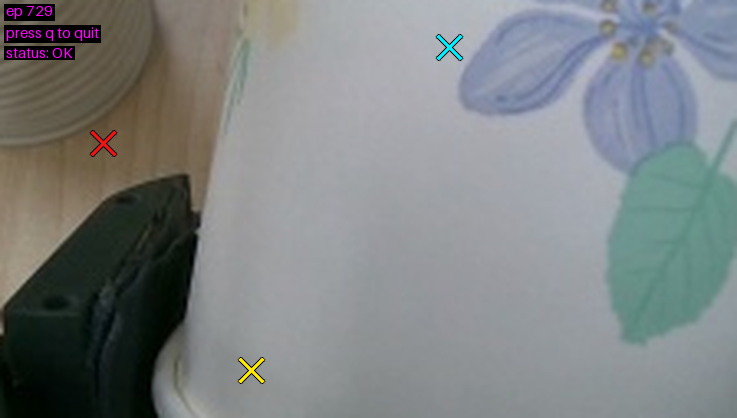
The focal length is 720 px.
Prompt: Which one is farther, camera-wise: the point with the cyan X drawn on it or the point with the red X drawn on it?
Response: the point with the red X drawn on it

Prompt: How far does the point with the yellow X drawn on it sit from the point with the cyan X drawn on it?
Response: about 3.6 centimeters

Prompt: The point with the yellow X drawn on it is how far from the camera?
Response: about 6.9 centimeters

